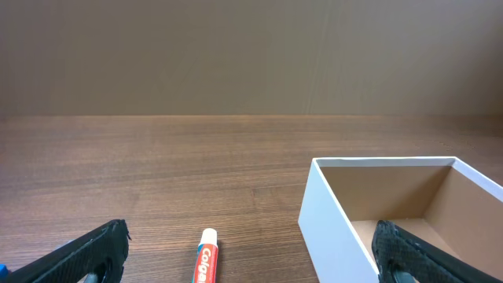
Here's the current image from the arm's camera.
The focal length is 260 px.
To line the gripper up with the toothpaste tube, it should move 1.6 inches to the left and 5.8 inches down.
